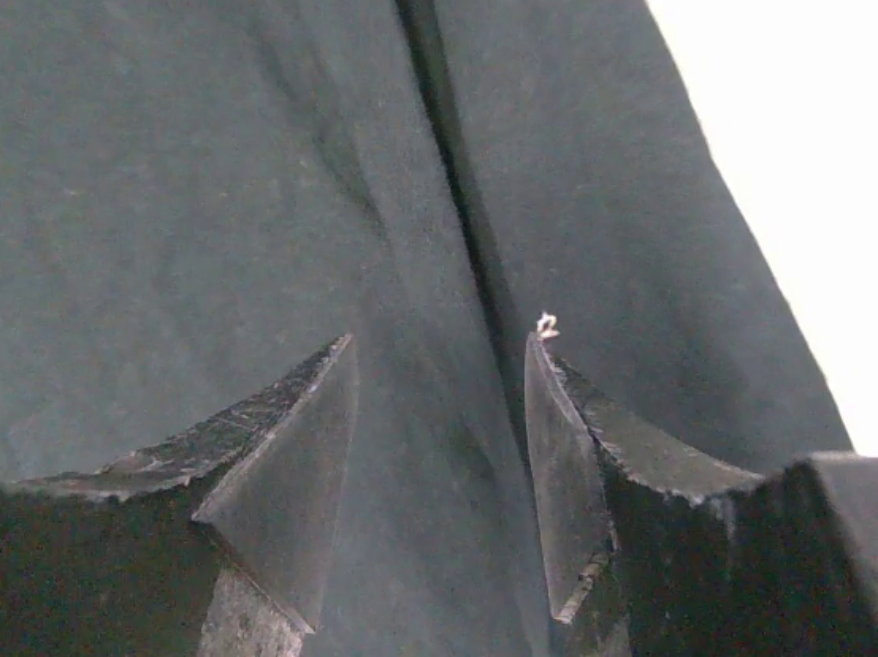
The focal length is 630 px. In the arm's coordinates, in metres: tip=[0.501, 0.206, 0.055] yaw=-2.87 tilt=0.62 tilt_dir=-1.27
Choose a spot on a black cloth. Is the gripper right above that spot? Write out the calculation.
Black cloth: pixel (252, 127)
Where the gripper would land: (446, 308)
Offset right in the picture ≈ -0.054 m
Offset up in the picture ≈ 0.051 m
Picture right, in the arm's axes = (cos(yaw), sin(yaw)) = (cos(-2.87), sin(-2.87)) = (-0.963, -0.268)
Picture up, in the arm's axes = (-sin(yaw), cos(yaw)) = (0.268, -0.963)
Move = offset right * picture right + offset up * picture up = -0.054 * (-0.963, -0.268) + 0.051 * (0.268, -0.963) = (0.066, -0.035) m
New position = tip + move = (0.501, 0.206) + (0.066, -0.035) = (0.567, 0.171) m
Length of the move = sqrt(0.066^2 + (-0.035)^2) = 0.075 m
Lined up (within 0.02 m)? 0.075 >= 0.02, so no
